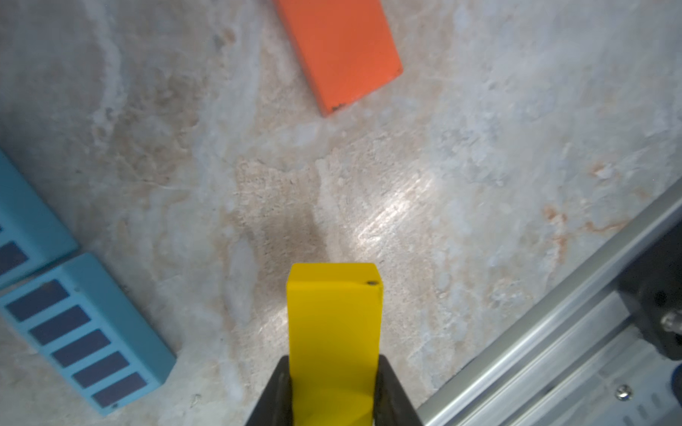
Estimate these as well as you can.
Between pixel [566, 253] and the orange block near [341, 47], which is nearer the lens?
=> the orange block near [341, 47]
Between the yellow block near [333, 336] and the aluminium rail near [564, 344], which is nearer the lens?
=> the yellow block
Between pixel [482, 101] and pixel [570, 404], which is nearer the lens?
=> pixel [482, 101]
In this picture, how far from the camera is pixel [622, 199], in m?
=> 0.135 m
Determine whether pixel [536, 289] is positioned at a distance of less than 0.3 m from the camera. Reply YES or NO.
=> YES
